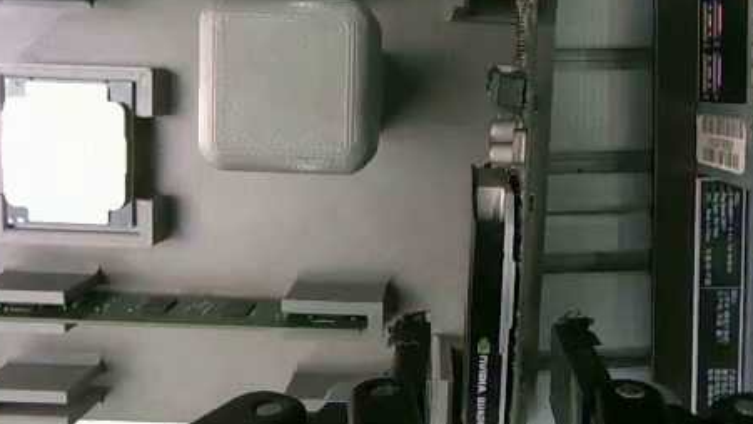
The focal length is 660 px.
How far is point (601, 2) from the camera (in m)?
0.25
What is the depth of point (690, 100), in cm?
23.8
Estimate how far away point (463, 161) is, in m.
0.25
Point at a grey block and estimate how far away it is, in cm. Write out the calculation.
Position in the image: (293, 65)
Edges: (199, 83), (381, 83)
Size in pixels = 381 - 199 = 182 px
Physical size: about 3.0 cm
Distance = focal length * physical size / size in pixels = 660 * 3.0 / 182 = 10.9 cm
